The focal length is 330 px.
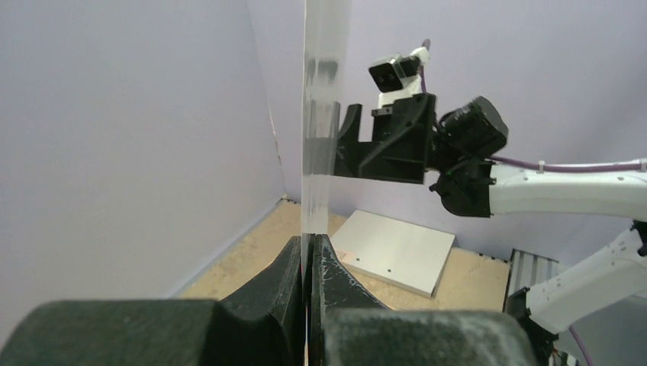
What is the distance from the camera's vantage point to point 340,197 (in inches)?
42.06

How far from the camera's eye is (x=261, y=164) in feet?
3.454

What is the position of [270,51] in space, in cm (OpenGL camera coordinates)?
(-16.3, 37.8, -91.7)

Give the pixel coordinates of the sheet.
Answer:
[320,115]

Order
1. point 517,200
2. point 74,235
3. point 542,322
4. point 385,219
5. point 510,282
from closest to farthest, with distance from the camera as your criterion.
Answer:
point 517,200 < point 542,322 < point 74,235 < point 510,282 < point 385,219

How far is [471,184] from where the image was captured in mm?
421

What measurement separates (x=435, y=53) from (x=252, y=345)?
2.483 feet

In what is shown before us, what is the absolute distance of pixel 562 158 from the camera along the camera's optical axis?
0.667 metres

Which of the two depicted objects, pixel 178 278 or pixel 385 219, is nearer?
pixel 178 278

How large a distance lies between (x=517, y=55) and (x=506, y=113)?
0.117 metres

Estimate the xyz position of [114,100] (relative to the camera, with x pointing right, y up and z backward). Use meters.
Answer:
(-0.422, 0.169, -0.638)

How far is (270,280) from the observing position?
90 mm

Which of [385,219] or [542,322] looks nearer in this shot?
[542,322]

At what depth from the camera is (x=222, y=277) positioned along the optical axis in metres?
0.867

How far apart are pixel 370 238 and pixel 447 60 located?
492 mm

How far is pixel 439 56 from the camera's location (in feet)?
2.283

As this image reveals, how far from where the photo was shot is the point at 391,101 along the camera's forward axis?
42.2 cm

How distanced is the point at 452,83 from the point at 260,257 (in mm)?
657
